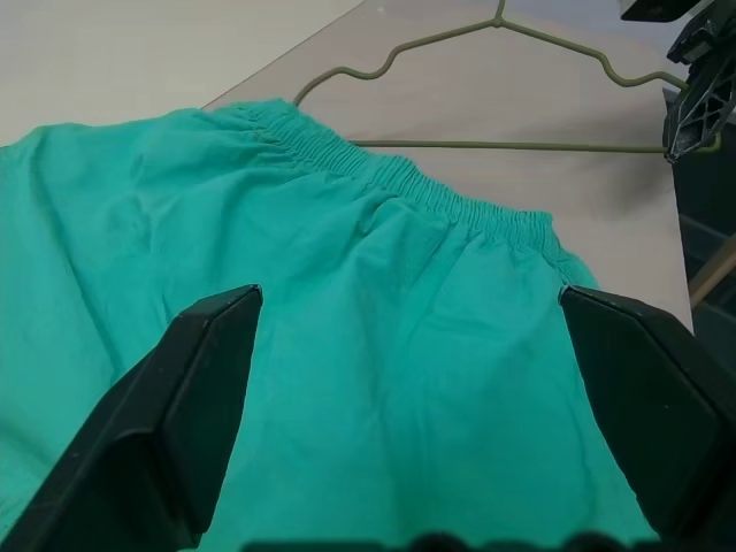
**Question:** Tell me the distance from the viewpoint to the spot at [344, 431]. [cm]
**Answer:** 17.8 cm

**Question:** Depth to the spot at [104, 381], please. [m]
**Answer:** 0.191 m

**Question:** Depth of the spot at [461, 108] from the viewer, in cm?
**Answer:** 39.4 cm

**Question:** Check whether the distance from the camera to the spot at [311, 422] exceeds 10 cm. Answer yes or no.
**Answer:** yes

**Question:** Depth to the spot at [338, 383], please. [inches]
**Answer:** 7.5 in

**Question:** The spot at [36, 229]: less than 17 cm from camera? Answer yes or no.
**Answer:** no

